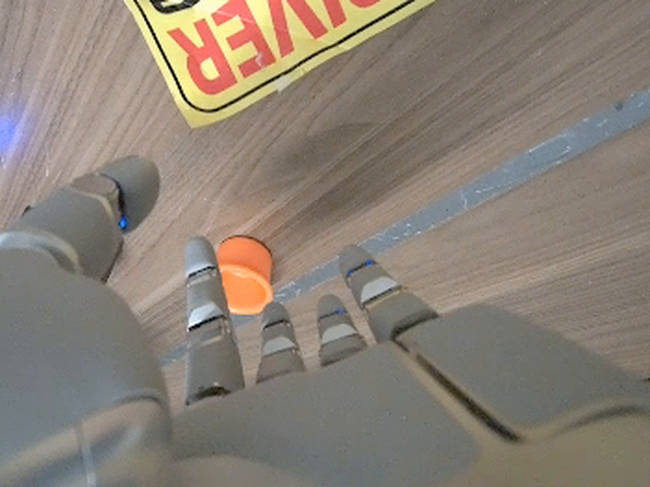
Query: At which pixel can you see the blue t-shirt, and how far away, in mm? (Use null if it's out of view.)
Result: null
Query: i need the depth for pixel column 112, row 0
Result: 217 mm.
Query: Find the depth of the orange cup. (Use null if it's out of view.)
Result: 311 mm.
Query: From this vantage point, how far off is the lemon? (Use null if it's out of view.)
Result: null
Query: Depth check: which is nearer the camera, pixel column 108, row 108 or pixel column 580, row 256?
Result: Pixel column 108, row 108.
